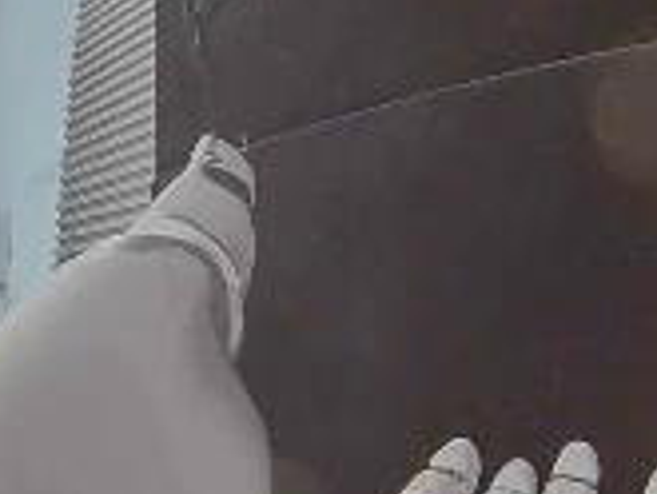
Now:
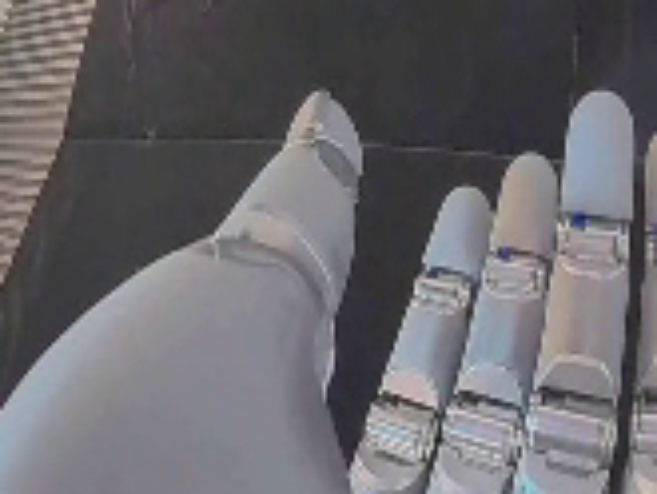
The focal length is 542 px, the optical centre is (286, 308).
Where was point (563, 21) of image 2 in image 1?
out of view
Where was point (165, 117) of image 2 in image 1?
[257, 119]
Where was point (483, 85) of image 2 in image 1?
out of view
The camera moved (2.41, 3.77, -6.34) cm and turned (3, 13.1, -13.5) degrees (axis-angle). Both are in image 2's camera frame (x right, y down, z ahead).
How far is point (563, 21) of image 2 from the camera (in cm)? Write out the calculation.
Match in image 1: out of view, so can't triangulate
Depth: about 64.5 cm
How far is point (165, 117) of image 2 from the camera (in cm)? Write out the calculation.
Match in image 1: (257, 119)
Lens distortion: too large to triangulate
Depth: about 93.1 cm
